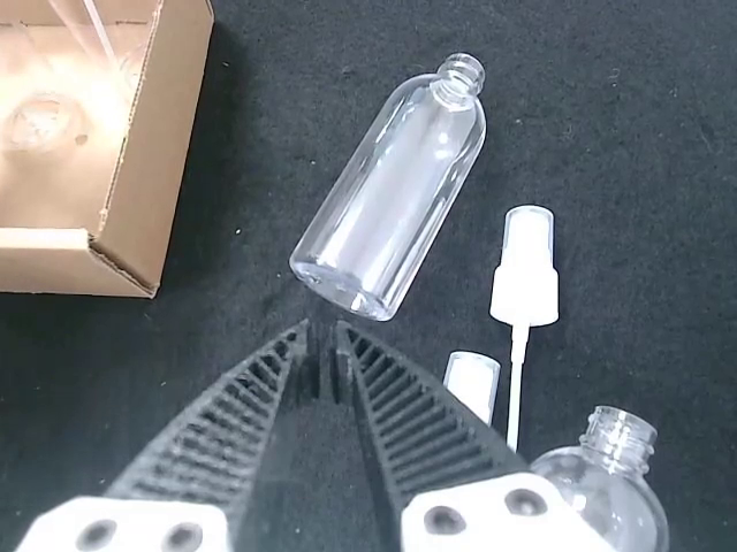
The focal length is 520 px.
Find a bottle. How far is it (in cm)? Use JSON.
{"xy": [362, 250], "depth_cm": 17.9}
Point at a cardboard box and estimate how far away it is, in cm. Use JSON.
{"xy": [88, 204], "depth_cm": 23.0}
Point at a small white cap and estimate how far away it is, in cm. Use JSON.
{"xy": [525, 276], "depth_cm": 18.7}
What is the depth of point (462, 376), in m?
0.18
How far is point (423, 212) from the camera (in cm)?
18.9
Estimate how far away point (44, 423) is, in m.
0.20
